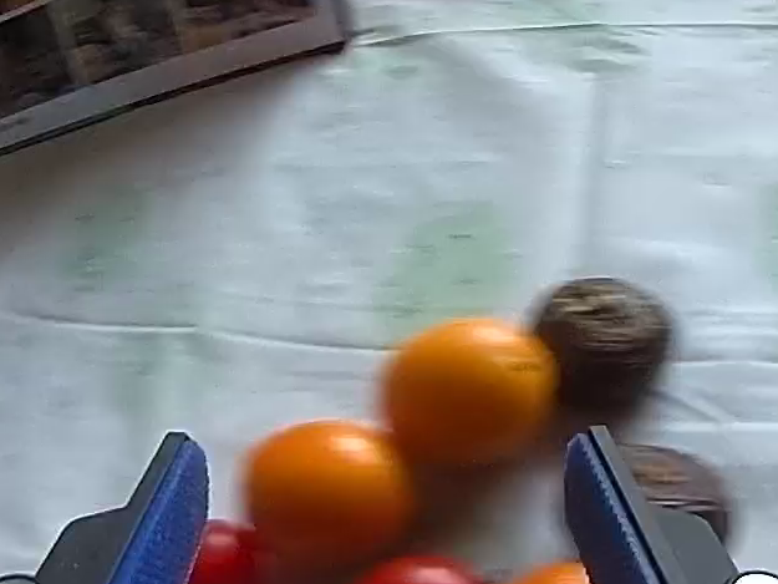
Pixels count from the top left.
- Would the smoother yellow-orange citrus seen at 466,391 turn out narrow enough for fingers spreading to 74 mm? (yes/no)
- Yes
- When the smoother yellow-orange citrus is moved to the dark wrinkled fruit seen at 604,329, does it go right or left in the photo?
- Right
